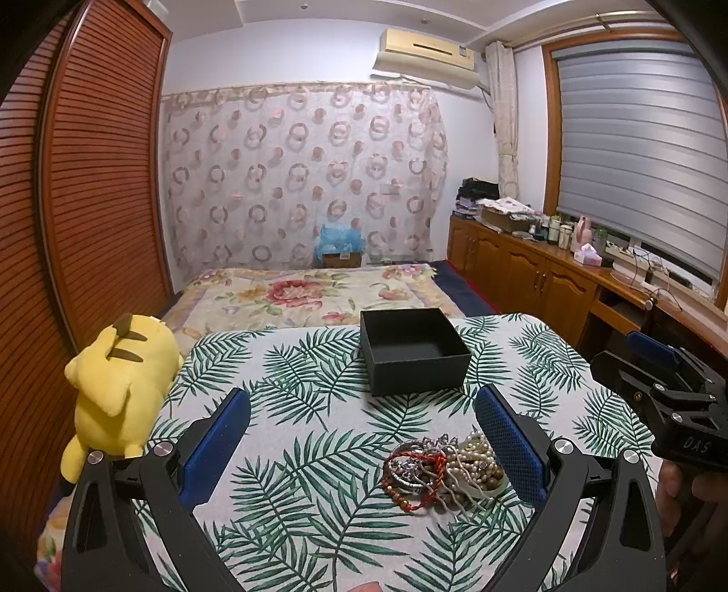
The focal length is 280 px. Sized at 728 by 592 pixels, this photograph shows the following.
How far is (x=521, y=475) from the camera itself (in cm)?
6.6

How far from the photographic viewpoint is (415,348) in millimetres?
434

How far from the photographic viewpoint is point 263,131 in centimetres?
167.8

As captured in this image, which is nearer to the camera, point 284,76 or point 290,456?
point 290,456

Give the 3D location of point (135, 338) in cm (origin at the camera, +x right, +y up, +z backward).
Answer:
(-55.0, -6.8, -51.0)

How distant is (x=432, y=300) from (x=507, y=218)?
934 millimetres

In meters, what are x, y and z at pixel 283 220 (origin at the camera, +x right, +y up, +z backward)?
(-0.614, 0.691, -2.023)

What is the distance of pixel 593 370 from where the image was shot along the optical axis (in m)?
0.118

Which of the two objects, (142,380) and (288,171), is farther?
(288,171)

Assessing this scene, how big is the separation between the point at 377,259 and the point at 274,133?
4.358 ft

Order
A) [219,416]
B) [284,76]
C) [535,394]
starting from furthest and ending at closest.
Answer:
[284,76] > [535,394] > [219,416]

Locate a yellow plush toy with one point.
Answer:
(121, 386)

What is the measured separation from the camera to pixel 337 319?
1.062 metres

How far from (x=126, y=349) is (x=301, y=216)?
1779 mm

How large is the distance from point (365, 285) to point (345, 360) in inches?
39.30

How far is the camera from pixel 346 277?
1.459 metres

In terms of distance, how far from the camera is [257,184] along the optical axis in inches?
72.88

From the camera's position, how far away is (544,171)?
5.205 ft
